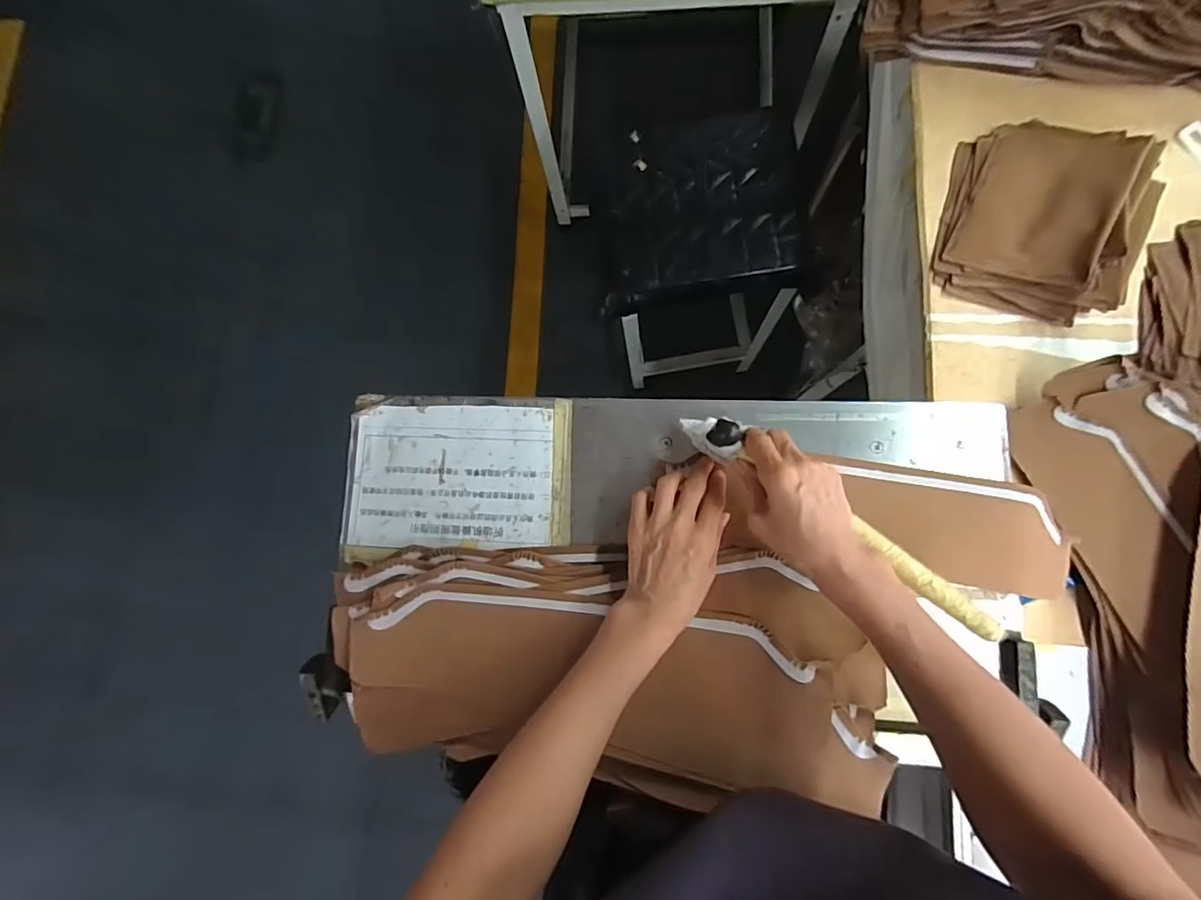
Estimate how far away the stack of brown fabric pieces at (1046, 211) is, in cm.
57.3
